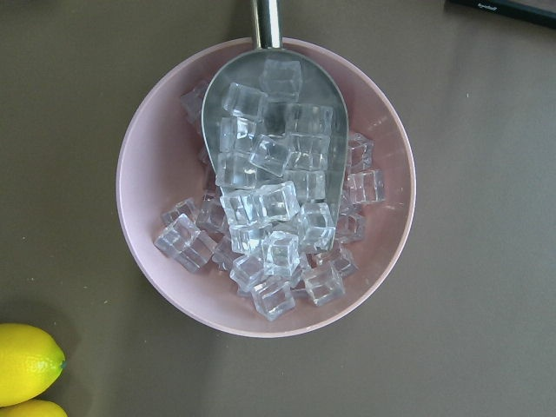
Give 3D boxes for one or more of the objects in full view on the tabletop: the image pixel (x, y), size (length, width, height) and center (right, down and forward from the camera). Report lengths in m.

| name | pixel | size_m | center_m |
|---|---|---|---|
| pink bowl | [158, 168] | [0.199, 0.198, 0.093] | [-0.007, -0.015, 0.317] |

